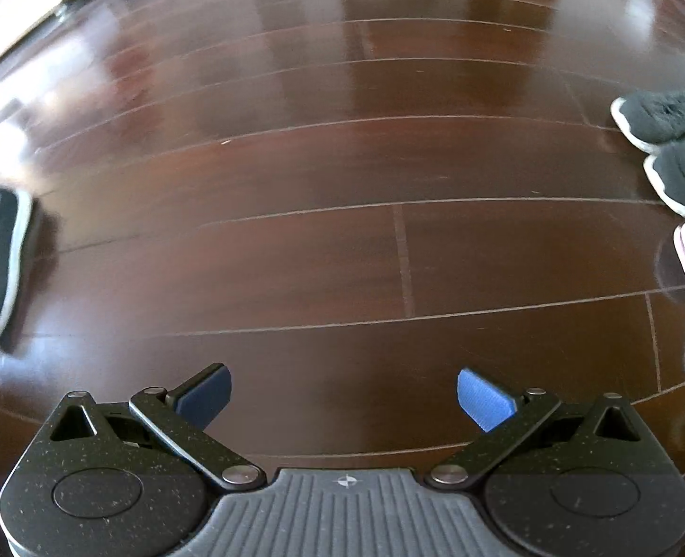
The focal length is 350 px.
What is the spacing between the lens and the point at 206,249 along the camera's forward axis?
1.159ft

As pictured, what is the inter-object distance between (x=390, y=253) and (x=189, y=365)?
0.224 metres

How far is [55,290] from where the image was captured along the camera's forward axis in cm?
36.4

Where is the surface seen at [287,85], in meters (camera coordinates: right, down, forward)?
(-0.073, -0.254, 0.413)

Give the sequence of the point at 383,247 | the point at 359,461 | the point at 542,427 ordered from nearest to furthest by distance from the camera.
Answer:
the point at 542,427 < the point at 359,461 < the point at 383,247

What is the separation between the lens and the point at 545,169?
1.134ft

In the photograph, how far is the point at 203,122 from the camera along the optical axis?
1.346ft

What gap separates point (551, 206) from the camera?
33.3 centimetres

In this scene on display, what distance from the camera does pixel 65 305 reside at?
13.99 inches

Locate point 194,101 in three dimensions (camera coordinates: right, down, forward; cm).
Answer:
(-21.0, -25.1, 42.6)

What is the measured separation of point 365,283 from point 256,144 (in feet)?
0.693

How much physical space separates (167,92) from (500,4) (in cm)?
58.9

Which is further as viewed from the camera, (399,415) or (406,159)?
(406,159)

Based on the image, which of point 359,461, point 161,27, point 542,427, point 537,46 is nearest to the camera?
point 542,427

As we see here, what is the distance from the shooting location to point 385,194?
1.156 ft

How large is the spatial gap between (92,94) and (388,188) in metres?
0.603

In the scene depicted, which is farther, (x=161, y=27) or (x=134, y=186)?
(x=161, y=27)

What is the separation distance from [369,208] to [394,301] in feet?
0.319

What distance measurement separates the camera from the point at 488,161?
13.94 inches

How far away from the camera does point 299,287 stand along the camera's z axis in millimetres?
331

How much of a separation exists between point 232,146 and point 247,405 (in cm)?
29.0

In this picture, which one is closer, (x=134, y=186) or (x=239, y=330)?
(x=239, y=330)

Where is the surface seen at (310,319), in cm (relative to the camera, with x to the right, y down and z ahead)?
(-3.0, 3.7, 32.2)
